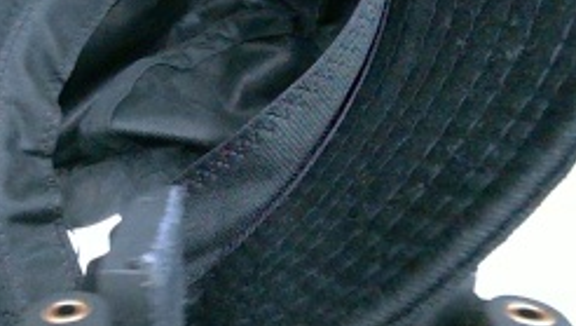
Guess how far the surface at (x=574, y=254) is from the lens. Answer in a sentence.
Measured from the camera, the surface at (x=574, y=254) is 9.5 inches away.

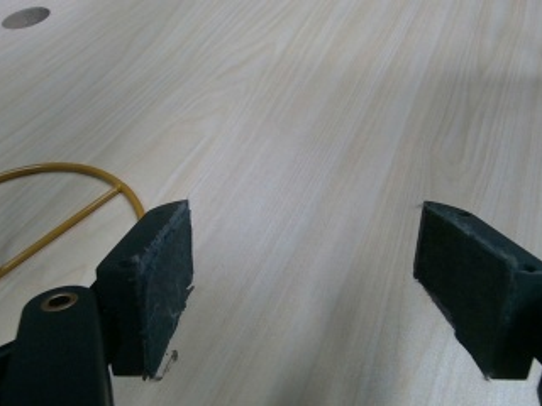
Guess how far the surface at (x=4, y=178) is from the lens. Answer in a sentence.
Measured from the camera, the surface at (x=4, y=178) is 9.6 inches away.

